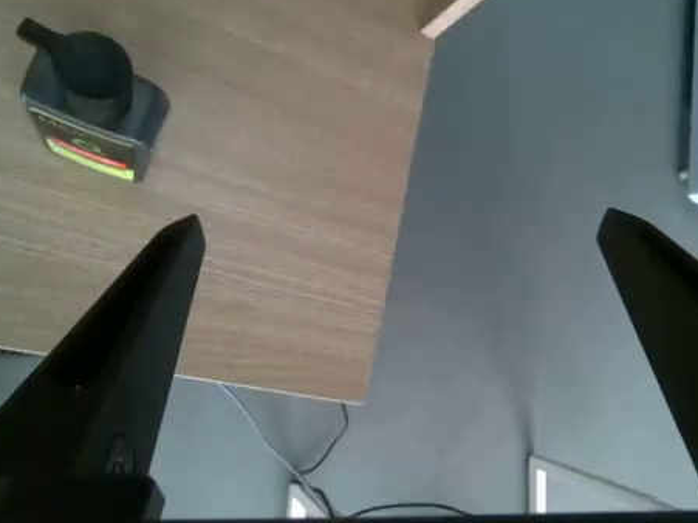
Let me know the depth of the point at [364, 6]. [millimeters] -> 434
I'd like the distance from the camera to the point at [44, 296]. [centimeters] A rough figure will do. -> 33
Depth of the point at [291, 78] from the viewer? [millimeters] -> 405
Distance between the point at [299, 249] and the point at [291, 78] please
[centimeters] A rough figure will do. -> 14
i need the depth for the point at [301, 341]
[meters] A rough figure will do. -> 0.40
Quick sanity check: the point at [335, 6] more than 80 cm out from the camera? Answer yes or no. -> no
